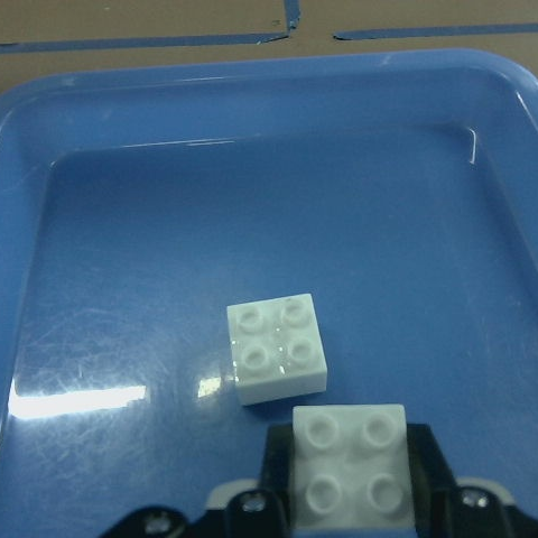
Input: Test: the block seen at (277, 348) width greater than 2.7 inches? Reply YES or NO.
Output: NO
